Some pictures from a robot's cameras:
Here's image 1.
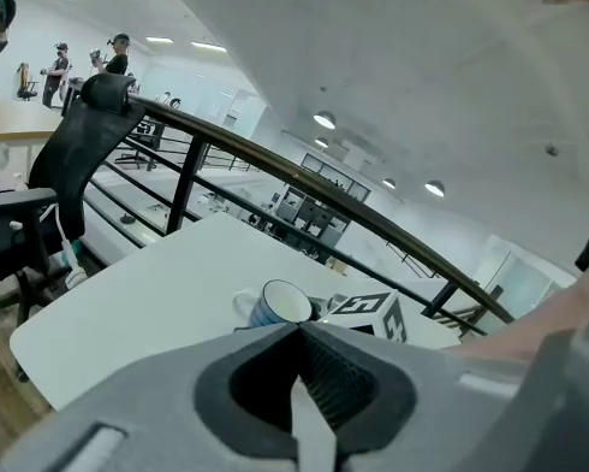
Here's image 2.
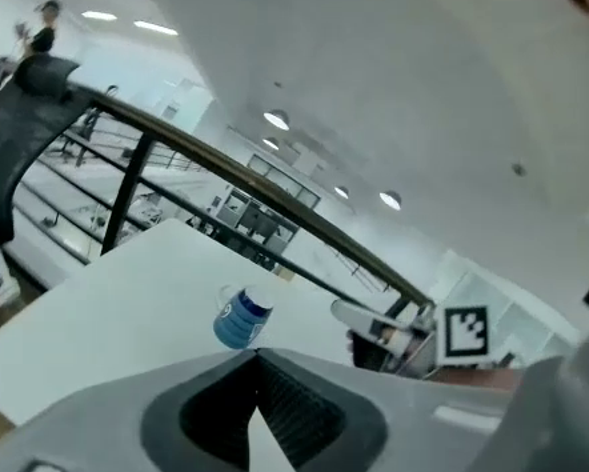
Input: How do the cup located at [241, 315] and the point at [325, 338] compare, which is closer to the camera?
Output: The nearer to the camera, of the cup located at [241, 315] and the point at [325, 338], is the cup located at [241, 315].
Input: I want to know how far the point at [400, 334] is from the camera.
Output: The point at [400, 334] has a depth from the camera of 8.4 inches.
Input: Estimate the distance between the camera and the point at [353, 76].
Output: Seen from the camera, the point at [353, 76] lies at a depth of 119.2 inches.
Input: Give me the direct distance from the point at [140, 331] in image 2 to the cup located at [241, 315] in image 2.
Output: Going straight from the point at [140, 331] in image 2 to the cup located at [241, 315] in image 2 covers 5.9 inches.
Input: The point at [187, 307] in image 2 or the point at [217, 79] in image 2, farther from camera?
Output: Between the point at [187, 307] in image 2 and the point at [217, 79] in image 2, the one lying at greater depth is the point at [217, 79] in image 2.
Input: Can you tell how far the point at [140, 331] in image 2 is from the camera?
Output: Along the camera's viewing axis, the point at [140, 331] in image 2 is 8.0 inches out.
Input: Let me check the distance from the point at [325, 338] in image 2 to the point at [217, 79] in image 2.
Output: The estimated distance from the point at [217, 79] in image 2 to the point at [325, 338] in image 2 is 189.1 inches.
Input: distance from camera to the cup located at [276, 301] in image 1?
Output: The distance between the lens and the cup located at [276, 301] in image 1 is 10.1 inches.
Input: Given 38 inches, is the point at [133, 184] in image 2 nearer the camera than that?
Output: yes
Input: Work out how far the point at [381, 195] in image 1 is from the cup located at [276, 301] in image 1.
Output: The actual distance between the point at [381, 195] in image 1 and the cup located at [276, 301] in image 1 is close to 302.6 inches.
